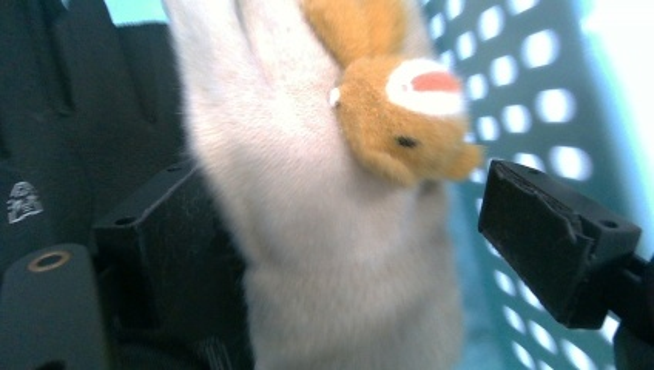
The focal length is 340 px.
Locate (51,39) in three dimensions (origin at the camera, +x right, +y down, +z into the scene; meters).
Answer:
(-0.105, -0.056, 0.127)

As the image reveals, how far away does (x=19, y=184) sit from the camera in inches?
4.64

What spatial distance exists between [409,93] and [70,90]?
0.122 meters

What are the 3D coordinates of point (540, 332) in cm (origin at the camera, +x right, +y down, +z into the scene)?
(6.7, 4.6, 10.4)

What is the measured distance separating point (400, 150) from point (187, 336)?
0.323 feet

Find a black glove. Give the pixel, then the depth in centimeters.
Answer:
(70, 131), 12.0 centimeters

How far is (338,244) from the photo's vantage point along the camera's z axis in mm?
96

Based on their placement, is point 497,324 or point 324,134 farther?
point 497,324

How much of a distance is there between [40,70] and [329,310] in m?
0.134

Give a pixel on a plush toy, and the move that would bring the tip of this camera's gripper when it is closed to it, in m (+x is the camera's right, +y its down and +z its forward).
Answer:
[323,232], offset (-0.011, 0.011, -0.016)

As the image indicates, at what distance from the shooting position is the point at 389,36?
116 mm

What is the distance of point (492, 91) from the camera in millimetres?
106

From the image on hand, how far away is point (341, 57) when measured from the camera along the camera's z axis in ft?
0.374

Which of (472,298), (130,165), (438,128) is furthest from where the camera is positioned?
(472,298)

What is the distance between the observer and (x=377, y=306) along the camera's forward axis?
0.323 feet

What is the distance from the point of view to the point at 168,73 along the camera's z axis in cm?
13.1

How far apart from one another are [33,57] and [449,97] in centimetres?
14.8

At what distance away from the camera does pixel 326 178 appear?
0.353ft
